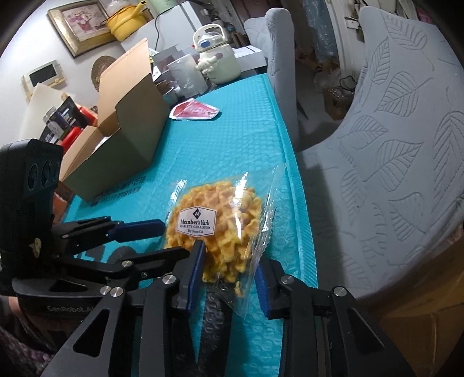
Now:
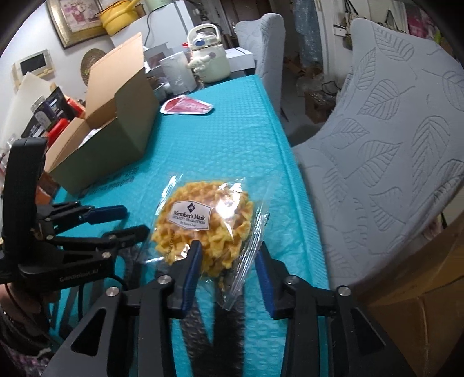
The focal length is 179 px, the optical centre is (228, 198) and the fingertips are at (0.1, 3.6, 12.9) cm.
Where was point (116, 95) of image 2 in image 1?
[117, 105]
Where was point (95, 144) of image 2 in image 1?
[104, 152]
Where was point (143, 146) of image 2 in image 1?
[151, 154]
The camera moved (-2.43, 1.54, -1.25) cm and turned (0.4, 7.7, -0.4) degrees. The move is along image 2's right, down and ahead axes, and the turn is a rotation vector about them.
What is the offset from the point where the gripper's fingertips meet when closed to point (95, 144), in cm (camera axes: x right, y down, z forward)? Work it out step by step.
In image 1: (104, 152)
Lens distortion: too large to triangulate
Depth ≈ 22.3 cm
Right of the camera ≈ -21.6 cm
Down from the camera ≈ -8.8 cm
Offset = (right, down, depth) − fingertips = (-21.6, -8.8, 22.3) − (0.1, 3.6, 12.9) = (-21.7, -12.4, 9.4) cm
Between the fingers? no
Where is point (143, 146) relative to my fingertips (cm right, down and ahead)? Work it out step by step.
In image 1: (151, 154)
Lens distortion: too large to triangulate
Depth ≈ 28.7 cm
Right of the camera ≈ -15.1 cm
Down from the camera ≈ -9.3 cm
Offset = (right, down, depth) − fingertips = (-15.1, -9.3, 28.7) − (0.1, 3.6, 12.9) = (-15.2, -12.9, 15.8) cm
Between the fingers? no
